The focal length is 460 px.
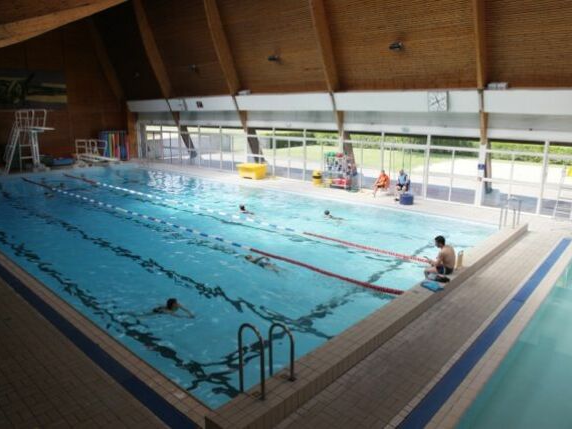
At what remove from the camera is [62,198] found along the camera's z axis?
1568 centimetres

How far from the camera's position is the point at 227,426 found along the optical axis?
3.84 metres

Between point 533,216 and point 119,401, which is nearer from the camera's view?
point 119,401

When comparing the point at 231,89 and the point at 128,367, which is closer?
the point at 128,367

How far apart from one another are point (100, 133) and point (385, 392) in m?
23.6

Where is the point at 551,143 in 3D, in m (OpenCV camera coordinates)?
(7.21, -1.93, 12.38)

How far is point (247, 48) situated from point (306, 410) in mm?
14665

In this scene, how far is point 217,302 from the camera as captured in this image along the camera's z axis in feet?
25.3

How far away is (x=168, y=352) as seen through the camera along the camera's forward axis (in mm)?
6072

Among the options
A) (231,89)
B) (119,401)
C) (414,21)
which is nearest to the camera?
(119,401)

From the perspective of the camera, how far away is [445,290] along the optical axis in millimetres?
7300

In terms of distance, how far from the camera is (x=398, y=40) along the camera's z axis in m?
12.8

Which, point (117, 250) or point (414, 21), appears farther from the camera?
point (414, 21)

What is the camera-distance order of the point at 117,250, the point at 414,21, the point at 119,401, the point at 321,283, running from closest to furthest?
the point at 119,401, the point at 321,283, the point at 117,250, the point at 414,21

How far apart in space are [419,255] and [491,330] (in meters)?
3.78

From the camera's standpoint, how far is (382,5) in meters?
12.4

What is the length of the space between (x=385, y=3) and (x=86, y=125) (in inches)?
705

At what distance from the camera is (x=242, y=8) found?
15514 millimetres

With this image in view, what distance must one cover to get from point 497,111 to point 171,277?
9.43 metres

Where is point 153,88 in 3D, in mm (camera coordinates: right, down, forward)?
(-6567, -6240, 22570)

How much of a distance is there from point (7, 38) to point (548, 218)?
1308 cm

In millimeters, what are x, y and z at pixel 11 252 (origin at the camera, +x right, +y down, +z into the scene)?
(-6000, 831, 9953)

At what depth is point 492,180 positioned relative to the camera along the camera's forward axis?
13226 millimetres
